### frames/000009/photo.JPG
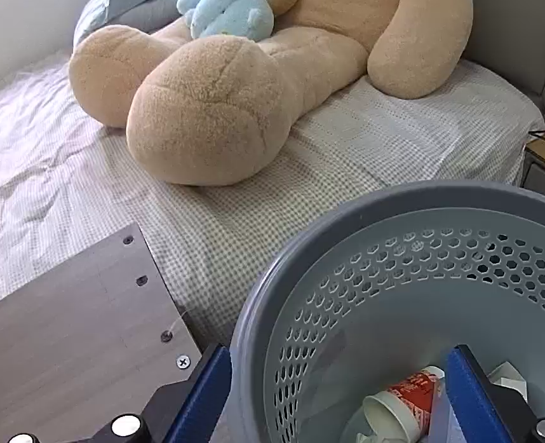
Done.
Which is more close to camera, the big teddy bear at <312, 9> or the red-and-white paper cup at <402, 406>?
The red-and-white paper cup.
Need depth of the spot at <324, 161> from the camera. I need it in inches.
About 20.3 inches.
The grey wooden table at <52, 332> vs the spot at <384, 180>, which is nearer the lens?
The grey wooden table at <52, 332>.
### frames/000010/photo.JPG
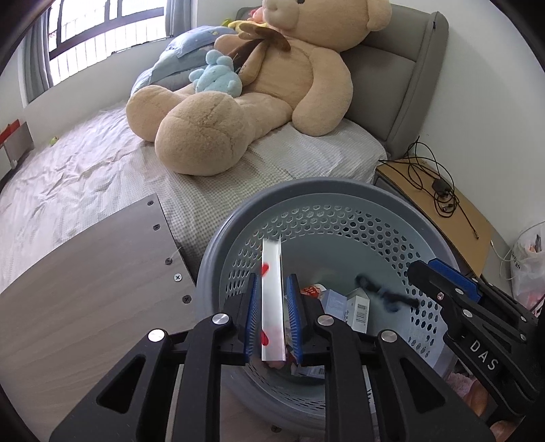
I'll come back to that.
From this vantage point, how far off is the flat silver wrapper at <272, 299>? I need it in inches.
About 4.9 inches.
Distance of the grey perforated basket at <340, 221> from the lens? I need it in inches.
About 10.7 inches.
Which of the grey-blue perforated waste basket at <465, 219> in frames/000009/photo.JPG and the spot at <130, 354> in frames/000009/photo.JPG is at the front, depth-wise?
The spot at <130, 354> in frames/000009/photo.JPG.
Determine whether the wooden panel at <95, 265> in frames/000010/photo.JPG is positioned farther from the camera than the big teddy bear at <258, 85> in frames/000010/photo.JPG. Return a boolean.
False
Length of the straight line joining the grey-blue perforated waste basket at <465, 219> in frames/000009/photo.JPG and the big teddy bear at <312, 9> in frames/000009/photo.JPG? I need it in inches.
About 23.4 inches.
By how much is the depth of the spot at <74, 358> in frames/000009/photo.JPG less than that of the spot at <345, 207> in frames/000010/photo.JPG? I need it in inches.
1.5 inches.
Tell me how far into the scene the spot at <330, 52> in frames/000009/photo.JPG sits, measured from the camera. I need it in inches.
About 24.5 inches.
